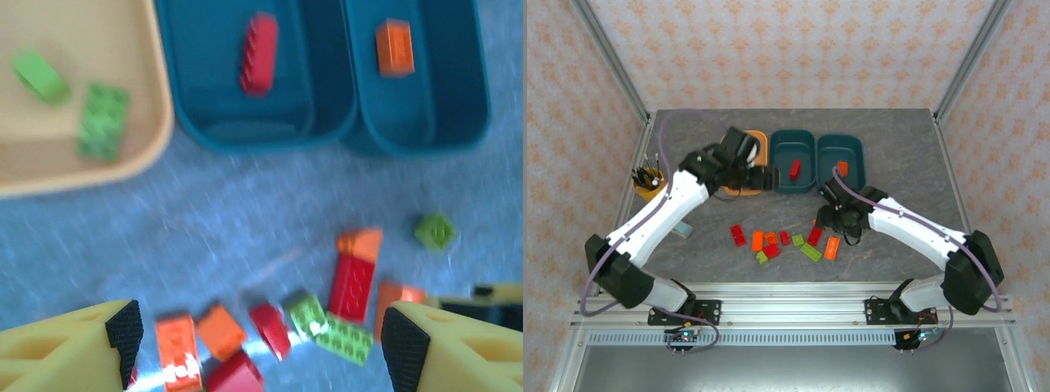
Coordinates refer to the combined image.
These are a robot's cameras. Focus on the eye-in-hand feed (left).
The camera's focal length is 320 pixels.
distance left right from fingers to the orange lego at (395, 47)? A rough figure will do. -> 0.15 m right
Depth reading at the orange lego at (395, 47)? A rough figure will do. -> 0.35 m
How much more must the gripper move forward for its fingers to be level with the red lego at (259, 51)? A rough figure will do. -> 0.25 m
Find the gripper displacement, left-right and up-down in the camera view, that aligns it with the red lego at (259, 51). A rough figure will do. -> 0.00 m left and 0.06 m up
